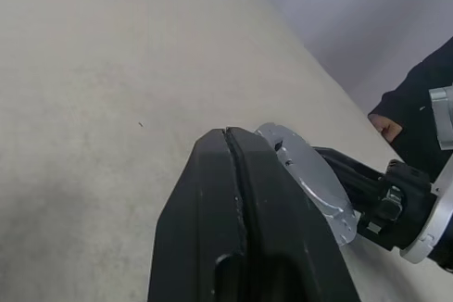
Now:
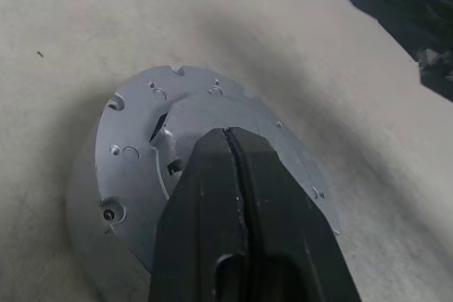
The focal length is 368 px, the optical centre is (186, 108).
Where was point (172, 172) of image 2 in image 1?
hidden
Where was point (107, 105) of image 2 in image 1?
hidden
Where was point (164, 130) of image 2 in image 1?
hidden
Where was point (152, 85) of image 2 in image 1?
hidden
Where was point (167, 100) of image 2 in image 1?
hidden
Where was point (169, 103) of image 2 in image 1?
hidden
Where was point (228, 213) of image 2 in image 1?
on the gripper
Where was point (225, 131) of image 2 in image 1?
on the gripper
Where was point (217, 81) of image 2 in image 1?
hidden
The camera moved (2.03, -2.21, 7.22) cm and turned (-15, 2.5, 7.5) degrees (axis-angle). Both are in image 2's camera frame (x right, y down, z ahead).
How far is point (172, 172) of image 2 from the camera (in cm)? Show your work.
In image 1: hidden, so can't triangulate
Depth by eye ≈ 10.7 cm
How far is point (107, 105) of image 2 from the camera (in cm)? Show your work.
In image 1: hidden, so can't triangulate
Depth by eye ≈ 11.3 cm
